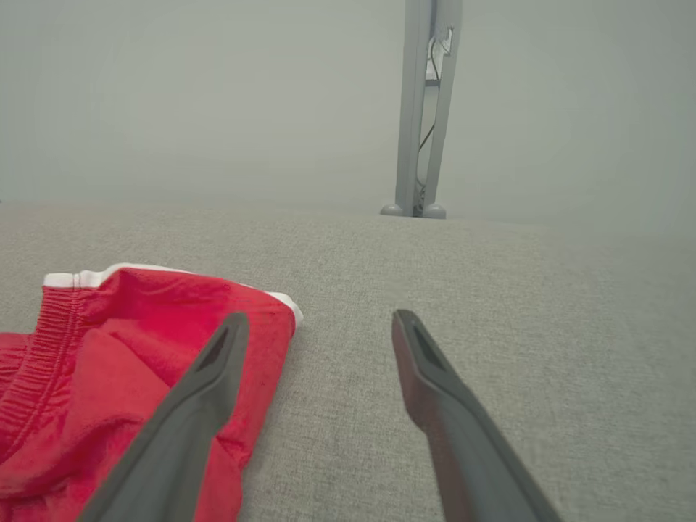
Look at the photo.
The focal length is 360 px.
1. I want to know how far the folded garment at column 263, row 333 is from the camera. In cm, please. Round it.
18
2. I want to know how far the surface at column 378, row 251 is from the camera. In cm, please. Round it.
31
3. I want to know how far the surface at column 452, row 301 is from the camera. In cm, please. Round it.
25
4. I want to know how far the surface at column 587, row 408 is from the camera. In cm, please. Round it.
18
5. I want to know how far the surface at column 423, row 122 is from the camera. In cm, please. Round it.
59
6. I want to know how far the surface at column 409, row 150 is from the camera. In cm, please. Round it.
62
